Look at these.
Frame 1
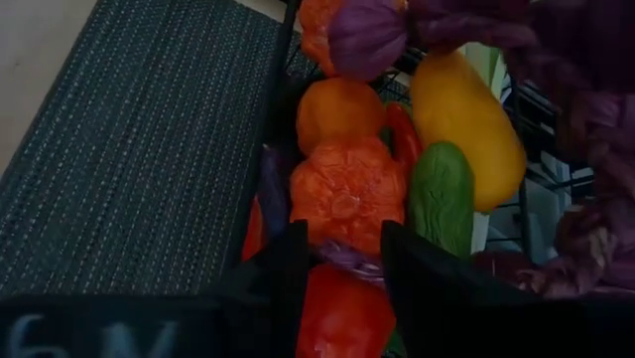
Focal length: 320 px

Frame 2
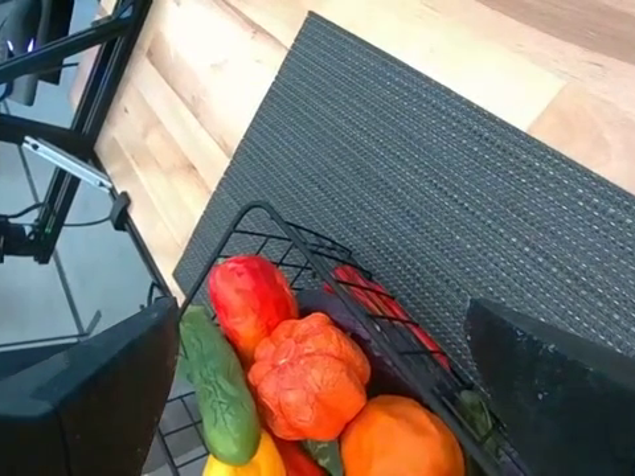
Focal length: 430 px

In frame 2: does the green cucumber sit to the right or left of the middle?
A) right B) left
B)
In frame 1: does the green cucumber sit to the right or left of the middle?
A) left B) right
B)
